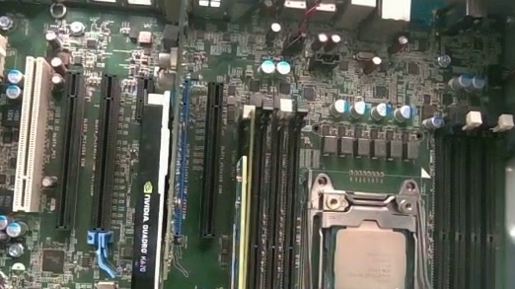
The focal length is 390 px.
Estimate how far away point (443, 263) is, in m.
0.237
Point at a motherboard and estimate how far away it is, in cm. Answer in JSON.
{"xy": [115, 283], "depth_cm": 22.3}
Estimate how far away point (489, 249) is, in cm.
23.8
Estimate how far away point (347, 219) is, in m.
0.229
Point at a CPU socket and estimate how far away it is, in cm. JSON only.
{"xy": [365, 269], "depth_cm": 22.7}
